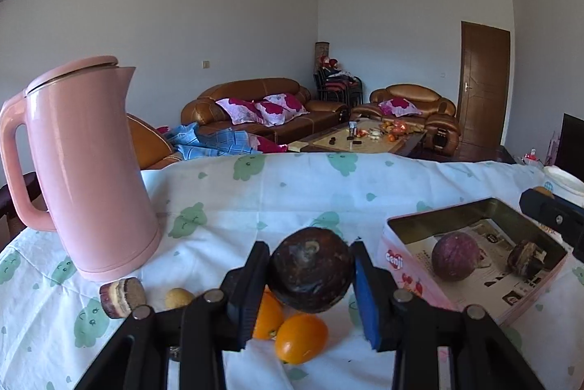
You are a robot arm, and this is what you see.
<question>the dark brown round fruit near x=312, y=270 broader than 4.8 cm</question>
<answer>no</answer>
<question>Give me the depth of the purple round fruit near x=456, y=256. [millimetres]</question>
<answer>195 mm</answer>
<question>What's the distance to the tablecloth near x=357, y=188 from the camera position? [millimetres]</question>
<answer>336 mm</answer>
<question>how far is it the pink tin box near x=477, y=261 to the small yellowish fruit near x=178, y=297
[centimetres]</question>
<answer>27 cm</answer>
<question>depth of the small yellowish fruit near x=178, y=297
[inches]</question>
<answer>7 in</answer>
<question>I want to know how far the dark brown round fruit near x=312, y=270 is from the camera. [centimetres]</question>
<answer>10 cm</answer>
